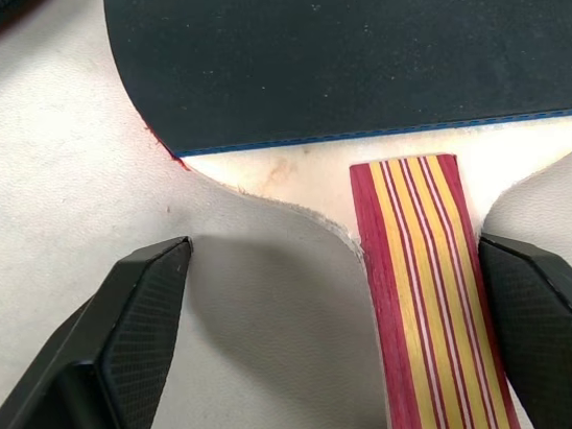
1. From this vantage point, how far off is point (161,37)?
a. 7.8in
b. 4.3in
b
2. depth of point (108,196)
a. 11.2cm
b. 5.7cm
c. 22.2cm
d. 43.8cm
a
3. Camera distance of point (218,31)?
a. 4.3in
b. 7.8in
a
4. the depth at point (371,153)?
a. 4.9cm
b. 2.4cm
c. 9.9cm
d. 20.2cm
c
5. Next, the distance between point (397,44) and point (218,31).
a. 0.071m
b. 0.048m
b
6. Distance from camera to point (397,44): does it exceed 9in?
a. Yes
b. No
b
